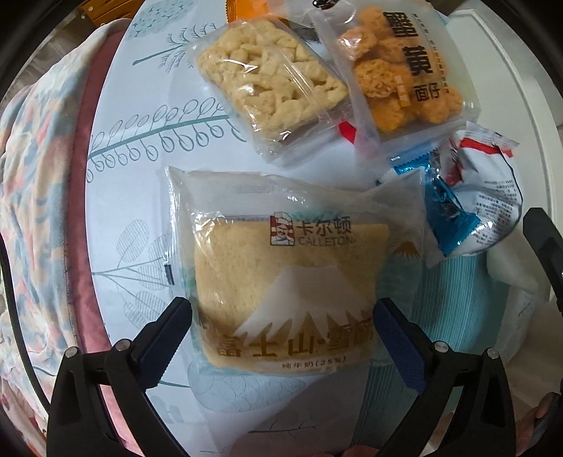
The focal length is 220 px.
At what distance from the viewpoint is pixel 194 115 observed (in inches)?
4.60

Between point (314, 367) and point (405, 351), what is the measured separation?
0.057 m

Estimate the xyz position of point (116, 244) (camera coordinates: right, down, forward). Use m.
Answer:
(-0.113, 0.004, 0.118)

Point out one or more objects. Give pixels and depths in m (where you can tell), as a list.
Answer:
- orange snack pack (398, 70): 0.070 m
- pale crispy-snack pack (271, 84): 0.093 m
- Calleton cake pack (281, 277): 0.095 m
- quilt (42, 196)

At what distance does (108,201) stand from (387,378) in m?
0.259

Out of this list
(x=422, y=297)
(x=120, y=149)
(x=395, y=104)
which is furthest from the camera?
(x=422, y=297)

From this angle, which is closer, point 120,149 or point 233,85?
point 233,85

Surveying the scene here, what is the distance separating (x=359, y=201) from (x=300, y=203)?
0.109 feet

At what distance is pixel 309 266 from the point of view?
0.312ft

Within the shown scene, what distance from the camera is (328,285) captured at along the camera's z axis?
0.319 feet

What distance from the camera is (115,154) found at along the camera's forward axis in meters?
0.113

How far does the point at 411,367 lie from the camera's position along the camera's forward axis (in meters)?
0.061

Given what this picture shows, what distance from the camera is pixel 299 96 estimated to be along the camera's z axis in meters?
0.096

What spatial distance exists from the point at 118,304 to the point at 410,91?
8.86 inches

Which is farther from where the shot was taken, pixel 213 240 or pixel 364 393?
pixel 364 393

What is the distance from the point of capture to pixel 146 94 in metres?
0.111

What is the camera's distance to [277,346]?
10.1cm

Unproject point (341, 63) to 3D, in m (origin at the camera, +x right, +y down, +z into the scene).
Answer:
(0.030, -0.086, 0.077)
